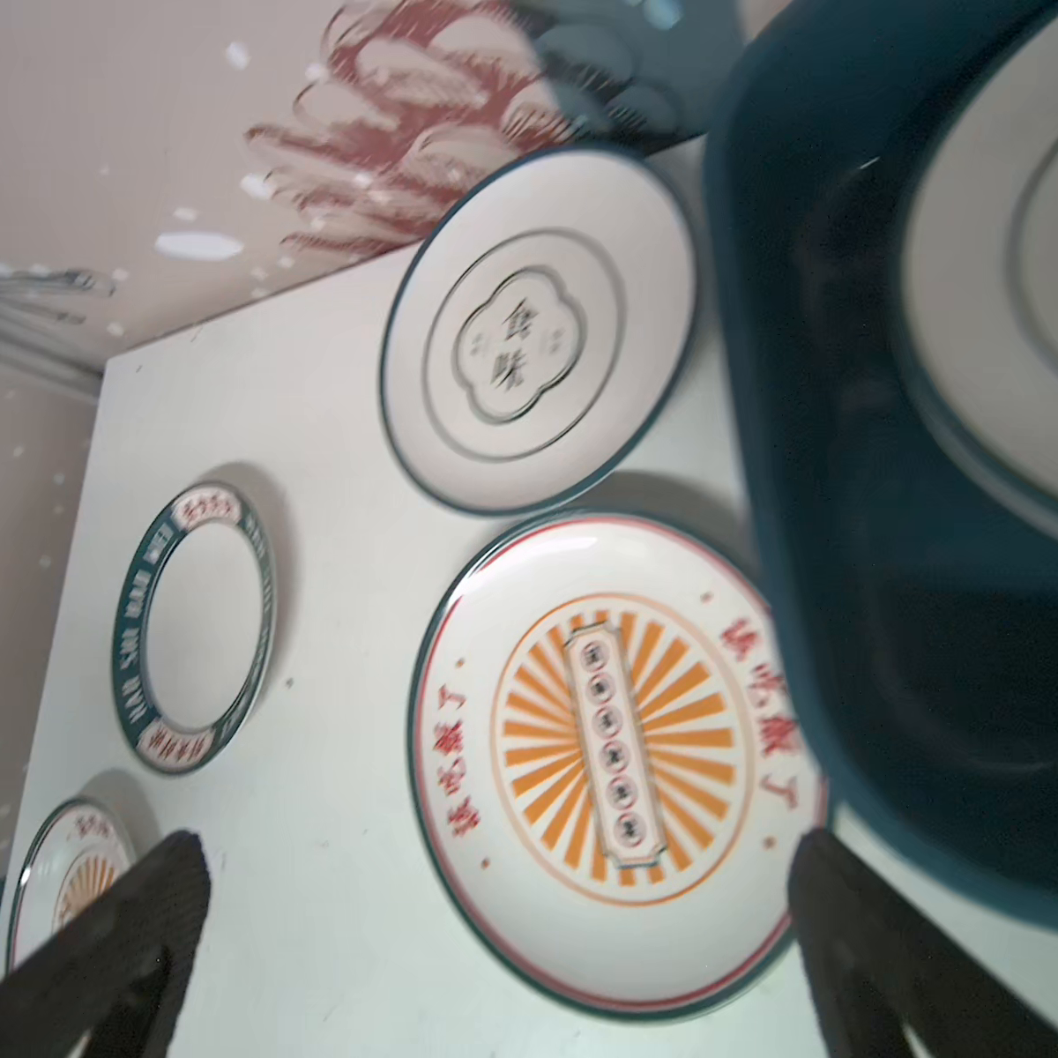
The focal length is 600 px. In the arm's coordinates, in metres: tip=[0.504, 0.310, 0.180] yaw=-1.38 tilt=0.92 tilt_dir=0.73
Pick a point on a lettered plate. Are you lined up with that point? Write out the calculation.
Lettered plate: pixel (617, 780)
Going straight down, the gripper lands at: (730, 770)
Error right in the picture ~ -0.045 m
Error up in the picture ~ -0.006 m
Picture right, in the arm's axes = (cos(yaw), sin(yaw)) = (cos(-1.38), sin(-1.38)) = (0.190, -0.982)
Picture up, in the arm's axes = (-sin(yaw), cos(yaw)) = (0.982, 0.190)
Move = error right * picture right + error up * picture up = -0.045 * (0.190, -0.982) + (-0.006) * (0.982, 0.190) = (-0.014, 0.043) m
New position = tip + move = (0.504, 0.310) + (-0.014, 0.043) = (0.490, 0.353) m
Distance to move = sqrt((-0.014)**2 + 0.043**2) = 0.045 m
Lined up (within 0.02 m)? 0.045 >= 0.02, so no
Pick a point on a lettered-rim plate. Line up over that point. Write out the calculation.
Lettered-rim plate: pixel (170, 747)
Going straight down, the gripper lands at: (730, 770)
Error right in the picture ~ -0.349 m
Error up in the picture ~ -0.002 m
Picture right, in the arm's axes = (cos(yaw), sin(yaw)) = (cos(-1.38), sin(-1.38)) = (0.190, -0.982)
Picture up, in the arm's axes = (-sin(yaw), cos(yaw)) = (0.982, 0.190)
Move = error right * picture right + error up * picture up = -0.349 * (0.190, -0.982) + (-0.002) * (0.982, 0.190) = (-0.068, 0.342) m
New position = tip + move = (0.504, 0.310) + (-0.068, 0.342) = (0.436, 0.652) m
Distance to move = sqrt((-0.068)**2 + 0.342**2) = 0.349 m
Lined up before the move (within 0.02 m)? 0.349 >= 0.02, so no
